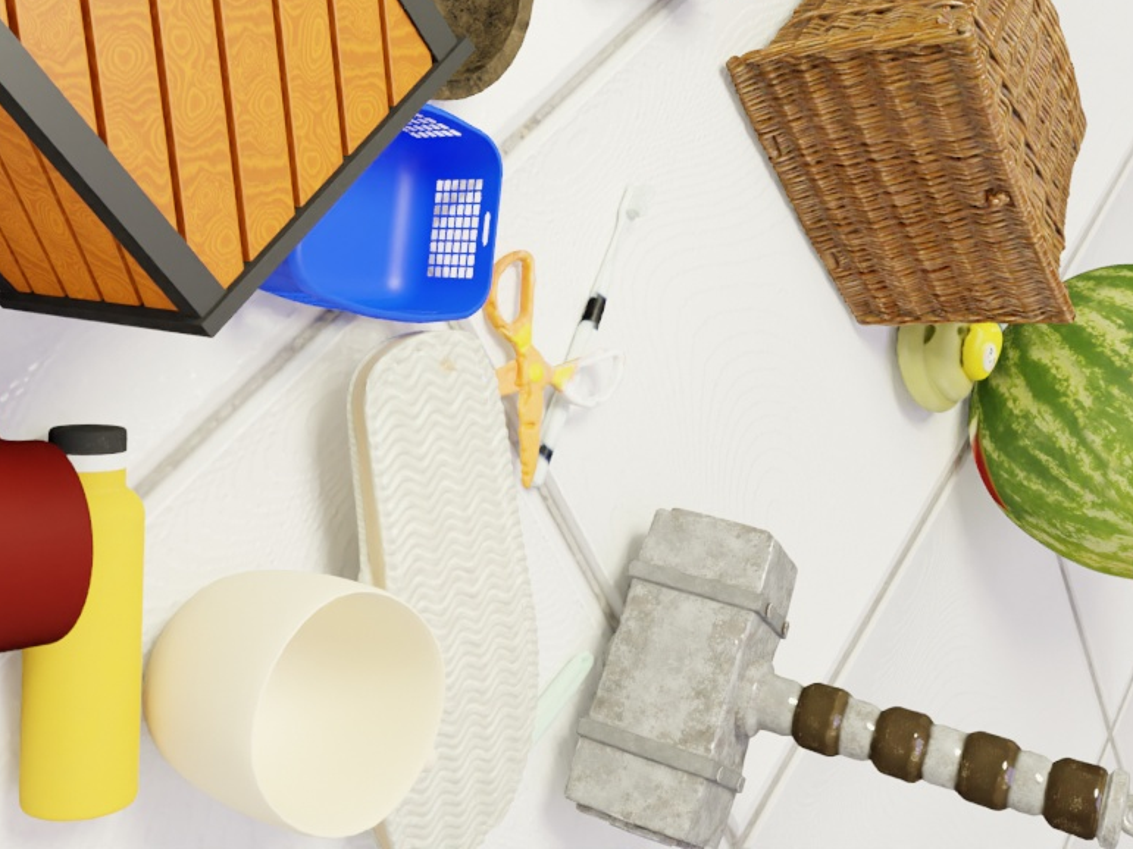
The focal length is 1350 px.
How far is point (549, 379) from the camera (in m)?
0.706
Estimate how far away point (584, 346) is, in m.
0.743
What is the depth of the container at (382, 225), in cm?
59.7
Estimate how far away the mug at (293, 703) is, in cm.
55.6
